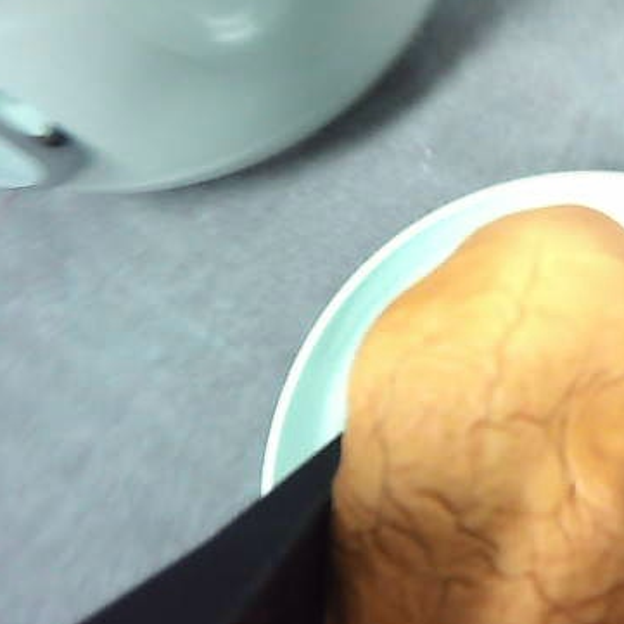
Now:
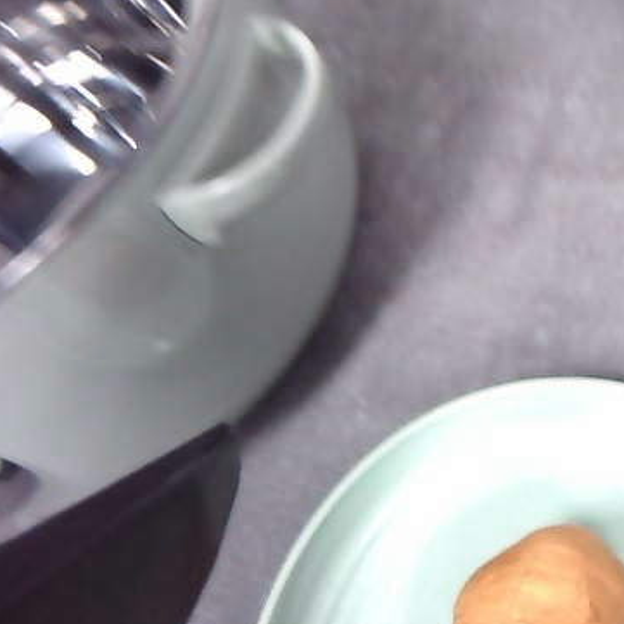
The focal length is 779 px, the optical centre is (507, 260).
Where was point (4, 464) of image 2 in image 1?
[54, 130]
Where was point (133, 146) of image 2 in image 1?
out of view
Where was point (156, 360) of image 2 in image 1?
[235, 55]
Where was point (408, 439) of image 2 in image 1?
[480, 202]
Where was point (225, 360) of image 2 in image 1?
[303, 74]
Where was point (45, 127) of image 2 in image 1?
out of view
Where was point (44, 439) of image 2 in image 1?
[107, 113]
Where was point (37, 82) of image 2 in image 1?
out of view
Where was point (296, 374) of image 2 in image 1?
[362, 108]
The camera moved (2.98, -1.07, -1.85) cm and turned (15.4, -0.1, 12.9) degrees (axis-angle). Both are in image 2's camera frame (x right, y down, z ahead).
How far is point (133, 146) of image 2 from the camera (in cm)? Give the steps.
In image 1: out of view, so can't triangulate
Depth ≈ 22.2 cm
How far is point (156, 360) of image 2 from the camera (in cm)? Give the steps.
In image 1: (235, 55)
Lens distortion: small
With the camera's turn undone = (235, 55) rotated by (-15.4, 0.1, -12.9) degrees = (228, 331)
Parallax in x = 228 - 156 = 72 px
Pixels from centre = 228 - 507 = -279 px
Depth = (focal length · move right - pixels from centre · move ahead) / parallax = (779 · 2.98 - (-279) · (-1.85)) / 72 = (2321.42 - 516.15) / 72 = 1805.27 / 72 = 25.1 cm
